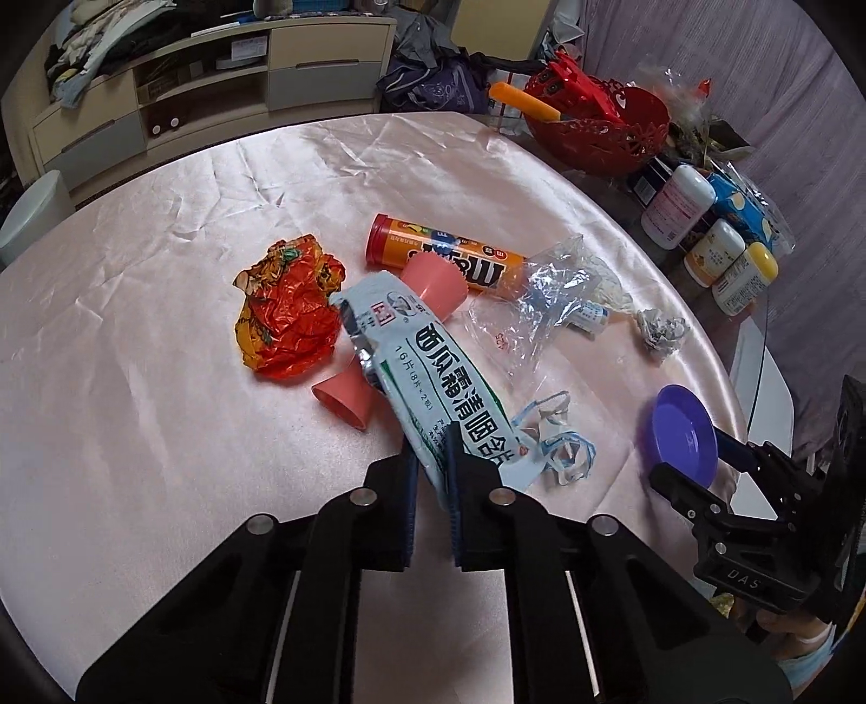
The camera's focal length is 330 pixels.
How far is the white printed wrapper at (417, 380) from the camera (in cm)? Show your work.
Real size ≈ 3.3 cm
Edge pixels: (388, 399), (464, 353)
Apparent size = √((464 - 388)² + (399 - 353)²) = 89 px
Distance from the camera = focal length × real size / apparent size = 330 × 3.3 / 89 = 12.2 cm
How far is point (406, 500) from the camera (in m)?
0.081
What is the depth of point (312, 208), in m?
0.214
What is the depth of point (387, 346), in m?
0.123
